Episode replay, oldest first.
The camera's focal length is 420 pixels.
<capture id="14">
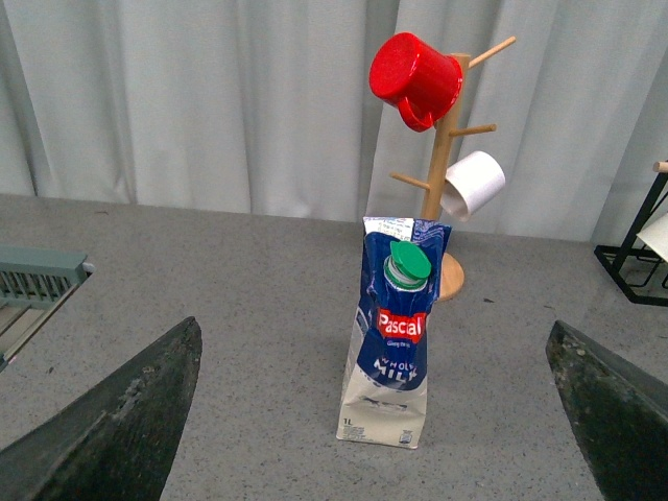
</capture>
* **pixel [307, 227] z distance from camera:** 701 millimeters.
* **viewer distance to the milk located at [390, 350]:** 282 millimeters.
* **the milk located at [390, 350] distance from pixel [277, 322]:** 245 millimeters.
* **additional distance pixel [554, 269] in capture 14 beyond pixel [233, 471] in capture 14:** 289 millimeters.
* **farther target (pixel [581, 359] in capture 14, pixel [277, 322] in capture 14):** Pixel [277, 322] in capture 14.
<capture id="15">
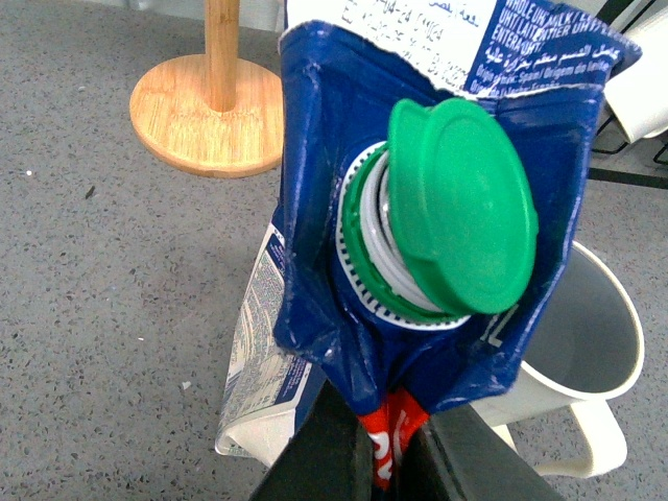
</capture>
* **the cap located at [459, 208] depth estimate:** 57 millimeters.
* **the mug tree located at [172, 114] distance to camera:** 303 millimeters.
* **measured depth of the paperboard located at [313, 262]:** 66 millimeters.
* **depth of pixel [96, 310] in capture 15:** 225 millimeters.
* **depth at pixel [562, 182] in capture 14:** 657 millimeters.
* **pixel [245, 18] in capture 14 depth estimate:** 577 millimeters.
